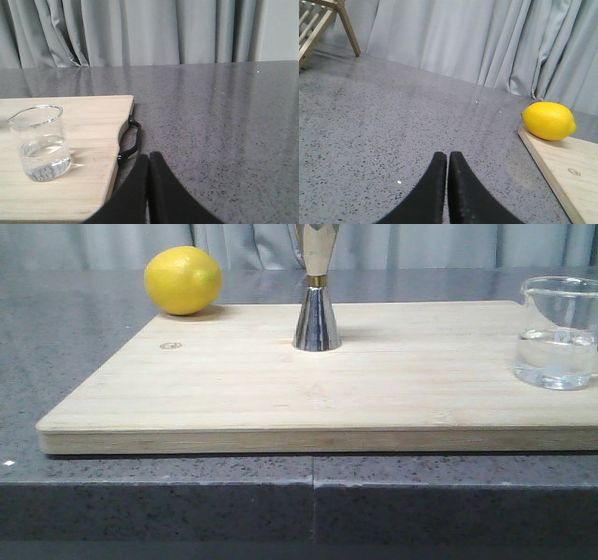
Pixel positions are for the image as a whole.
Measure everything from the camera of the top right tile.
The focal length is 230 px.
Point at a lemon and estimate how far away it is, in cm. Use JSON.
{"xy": [549, 120], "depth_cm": 38.8}
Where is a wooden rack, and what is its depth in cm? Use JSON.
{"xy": [322, 19], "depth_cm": 49.8}
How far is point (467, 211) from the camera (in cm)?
6.7
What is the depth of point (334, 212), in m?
0.195
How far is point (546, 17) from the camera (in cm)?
69.4
